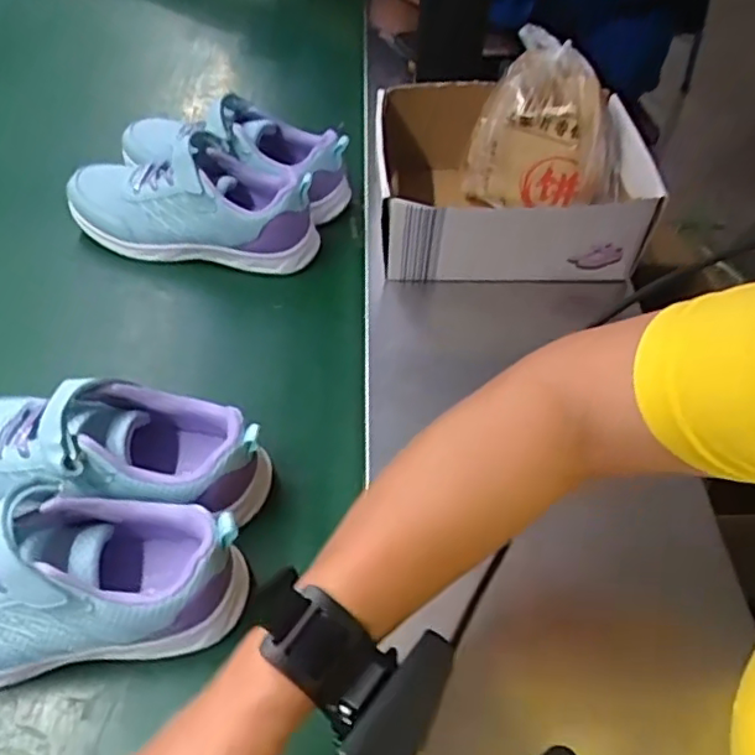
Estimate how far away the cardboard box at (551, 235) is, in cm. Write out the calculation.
Edge pixels: (378, 182), (664, 182)
Actual size across the view ≈ 26.7 cm
Size in the image = 664 − 378 = 286 px
Focal length ≈ 690 px
Distance from the camera = focal length × actual size / size in the image = 690 × 26.7 / 286 = 64.4 cm
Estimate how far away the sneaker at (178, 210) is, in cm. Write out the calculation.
Edge pixels: (66, 186), (311, 213)
Actual size across the view ≈ 23.4 cm
Size in the image = √((311 − 66)² + (213 − 186)²) = 246 px
Distance from the camera = focal length × actual size / size in the image = 690 × 23.4 / 246 = 65.6 cm
